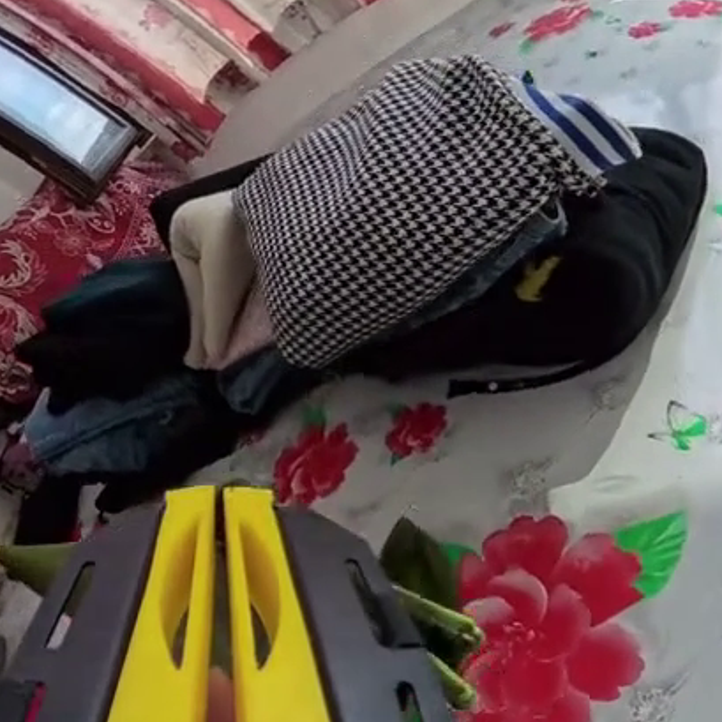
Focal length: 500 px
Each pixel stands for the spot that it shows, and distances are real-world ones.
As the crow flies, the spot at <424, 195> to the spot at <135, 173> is 172 cm.
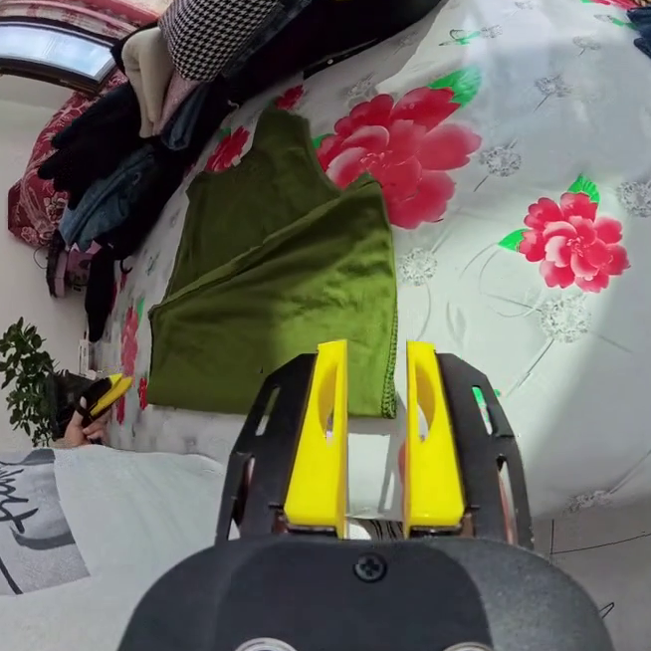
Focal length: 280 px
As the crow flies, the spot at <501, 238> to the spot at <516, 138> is 10 cm.
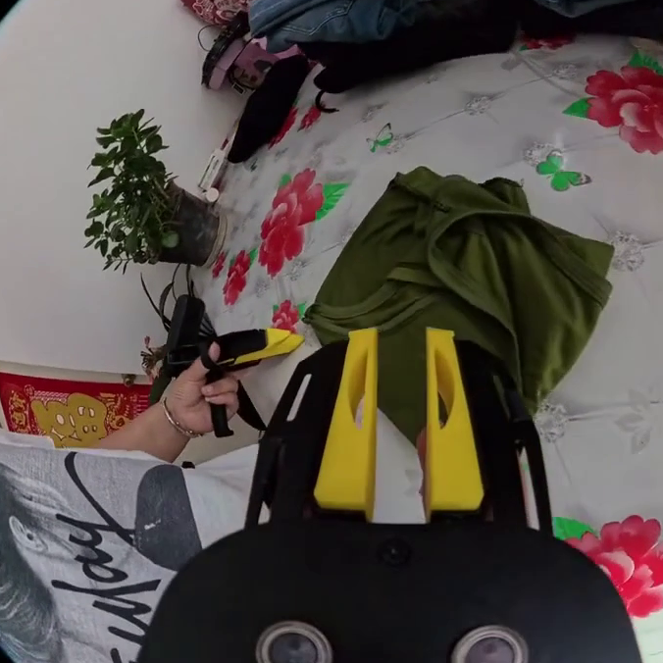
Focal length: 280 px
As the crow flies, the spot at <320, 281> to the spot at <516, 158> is 30 cm.
